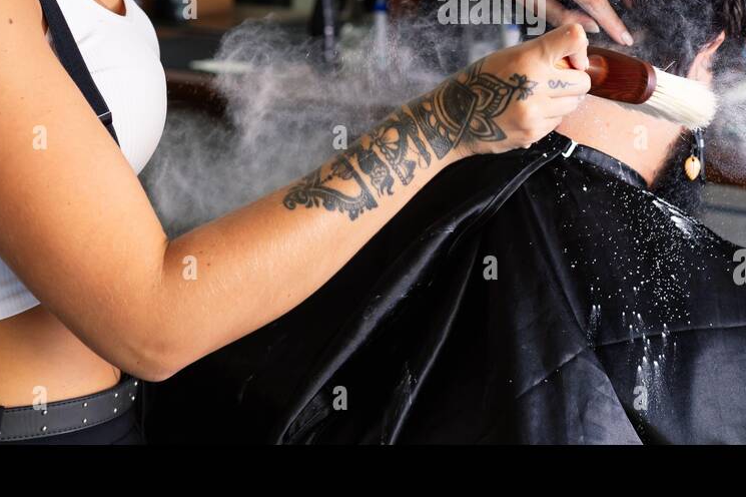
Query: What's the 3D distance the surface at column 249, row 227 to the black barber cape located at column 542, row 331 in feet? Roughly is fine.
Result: 1 foot
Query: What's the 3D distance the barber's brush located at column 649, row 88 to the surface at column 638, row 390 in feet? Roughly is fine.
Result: 1 foot
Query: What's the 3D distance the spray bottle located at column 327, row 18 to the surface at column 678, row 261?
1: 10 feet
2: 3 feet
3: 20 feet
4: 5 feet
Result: 4: 5 feet
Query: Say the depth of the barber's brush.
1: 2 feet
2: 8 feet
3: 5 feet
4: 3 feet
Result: 3: 5 feet
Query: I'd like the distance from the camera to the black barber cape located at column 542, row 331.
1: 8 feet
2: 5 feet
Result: 2: 5 feet
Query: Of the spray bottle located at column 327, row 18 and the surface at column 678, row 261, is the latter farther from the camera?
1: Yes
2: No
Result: 2: No
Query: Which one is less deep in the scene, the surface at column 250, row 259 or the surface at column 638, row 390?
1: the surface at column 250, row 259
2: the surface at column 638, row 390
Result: 1: the surface at column 250, row 259
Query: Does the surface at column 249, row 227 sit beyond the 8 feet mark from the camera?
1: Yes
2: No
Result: 2: No
